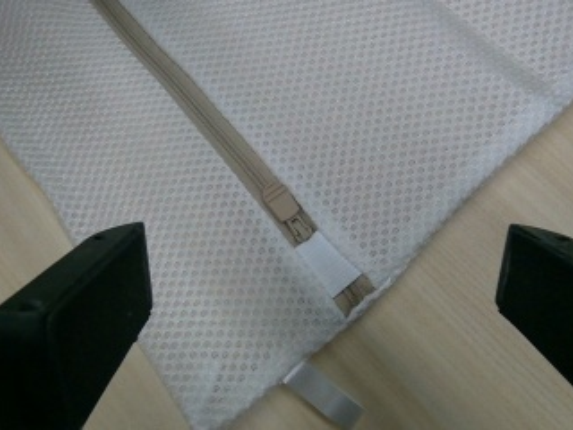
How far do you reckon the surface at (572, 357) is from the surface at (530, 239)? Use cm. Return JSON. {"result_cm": 2.4}
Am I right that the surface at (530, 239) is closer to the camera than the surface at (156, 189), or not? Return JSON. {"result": true}
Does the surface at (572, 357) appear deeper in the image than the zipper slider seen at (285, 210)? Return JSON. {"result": false}
